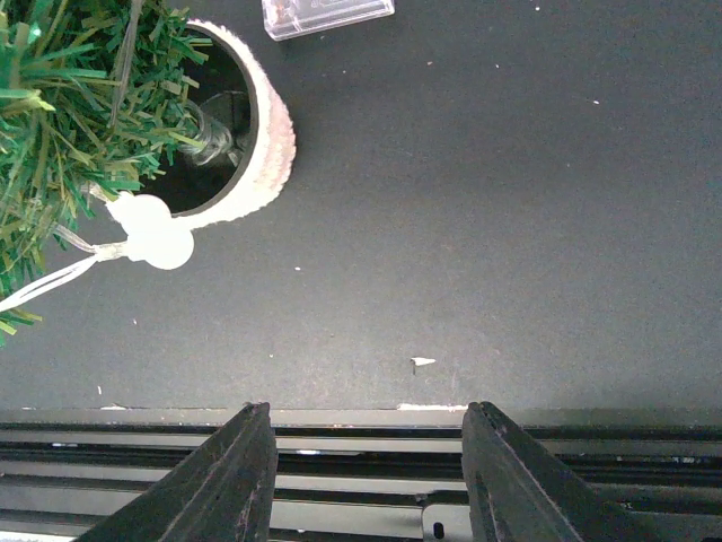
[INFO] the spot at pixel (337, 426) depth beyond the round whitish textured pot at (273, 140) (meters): 0.063
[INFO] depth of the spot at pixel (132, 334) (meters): 0.315
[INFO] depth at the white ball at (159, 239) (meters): 0.130
